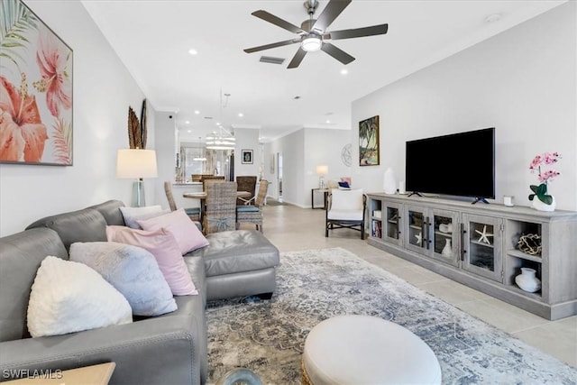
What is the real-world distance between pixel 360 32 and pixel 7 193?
270 cm

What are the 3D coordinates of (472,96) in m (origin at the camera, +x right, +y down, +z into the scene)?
(2.21, -1.15, 3.35)

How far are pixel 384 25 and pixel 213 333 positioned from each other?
108 inches

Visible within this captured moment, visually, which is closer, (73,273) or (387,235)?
(73,273)

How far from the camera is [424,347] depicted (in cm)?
121

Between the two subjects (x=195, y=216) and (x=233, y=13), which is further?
(x=195, y=216)

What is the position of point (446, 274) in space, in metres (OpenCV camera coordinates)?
(1.80, 0.93, 3.19)

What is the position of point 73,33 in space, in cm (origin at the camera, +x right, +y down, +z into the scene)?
(-178, -132, 232)

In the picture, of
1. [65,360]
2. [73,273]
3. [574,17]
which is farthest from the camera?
[574,17]

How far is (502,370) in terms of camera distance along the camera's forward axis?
1638mm

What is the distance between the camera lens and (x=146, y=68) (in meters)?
4.26

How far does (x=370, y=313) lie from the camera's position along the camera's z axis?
2318mm

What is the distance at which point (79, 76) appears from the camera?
245 cm

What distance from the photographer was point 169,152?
7133 millimetres

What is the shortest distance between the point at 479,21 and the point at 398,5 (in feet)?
3.28

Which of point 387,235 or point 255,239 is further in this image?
point 387,235

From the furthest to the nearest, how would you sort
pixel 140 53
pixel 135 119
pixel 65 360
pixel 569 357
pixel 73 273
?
pixel 135 119, pixel 140 53, pixel 569 357, pixel 73 273, pixel 65 360

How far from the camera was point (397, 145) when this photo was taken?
4633 mm

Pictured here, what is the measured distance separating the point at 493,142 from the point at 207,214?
384cm

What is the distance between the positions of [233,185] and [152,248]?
2902mm

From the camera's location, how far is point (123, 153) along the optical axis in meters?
3.22

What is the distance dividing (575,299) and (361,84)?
3992 millimetres

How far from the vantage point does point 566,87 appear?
2492 mm
